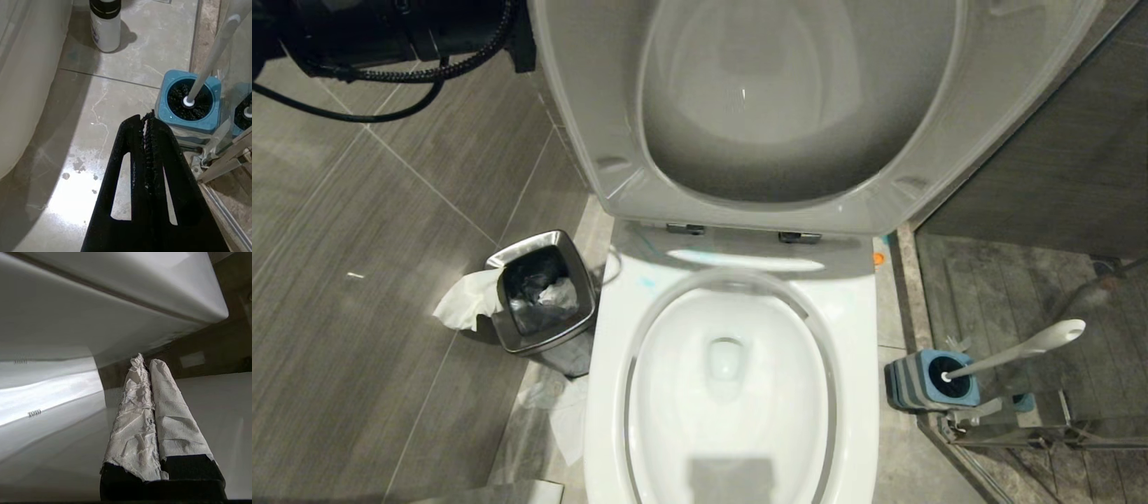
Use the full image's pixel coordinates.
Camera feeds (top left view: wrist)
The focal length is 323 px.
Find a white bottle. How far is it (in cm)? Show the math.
Position in the image: (105, 8)
Edges: (89, 8), (121, 8)
Apparent size = 121 - 89 = 32 px
True size ≈ 6.0 cm
Distance = focal length × true size / apparent size = 323 × 6.0 / 32 = 60.6 cm
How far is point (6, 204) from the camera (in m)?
0.640
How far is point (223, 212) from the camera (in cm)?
58.9
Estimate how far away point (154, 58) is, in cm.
73.6
